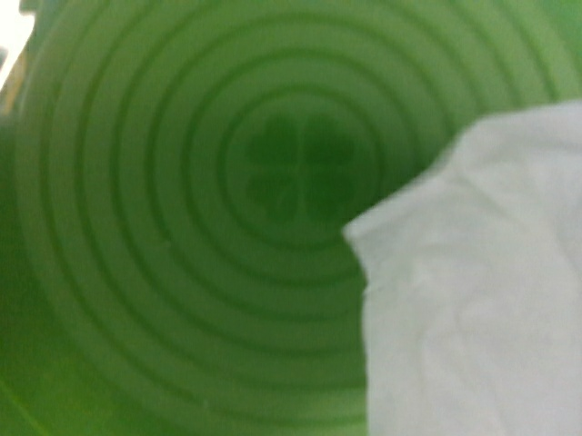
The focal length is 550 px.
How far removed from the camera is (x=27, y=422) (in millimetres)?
112

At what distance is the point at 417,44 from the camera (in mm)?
111

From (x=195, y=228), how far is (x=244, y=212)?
0.010m

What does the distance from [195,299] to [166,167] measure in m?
0.027

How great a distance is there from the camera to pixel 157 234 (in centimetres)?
11.2

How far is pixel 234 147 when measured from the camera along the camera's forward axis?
0.366ft

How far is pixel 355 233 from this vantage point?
11.0 centimetres

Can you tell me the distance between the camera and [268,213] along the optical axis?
111 millimetres

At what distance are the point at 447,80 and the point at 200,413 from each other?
8.3 centimetres

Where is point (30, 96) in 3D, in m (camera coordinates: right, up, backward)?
(-0.052, 0.025, -0.112)

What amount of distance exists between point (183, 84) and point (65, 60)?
0.94 inches

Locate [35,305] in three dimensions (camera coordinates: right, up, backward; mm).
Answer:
(-52, -17, -112)

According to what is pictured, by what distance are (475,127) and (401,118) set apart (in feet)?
0.047

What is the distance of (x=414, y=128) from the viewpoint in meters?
0.111

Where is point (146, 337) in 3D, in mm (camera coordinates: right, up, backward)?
(-29, -24, -112)

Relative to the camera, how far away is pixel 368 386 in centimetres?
10.9

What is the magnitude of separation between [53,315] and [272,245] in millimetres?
46

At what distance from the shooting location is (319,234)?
111 millimetres
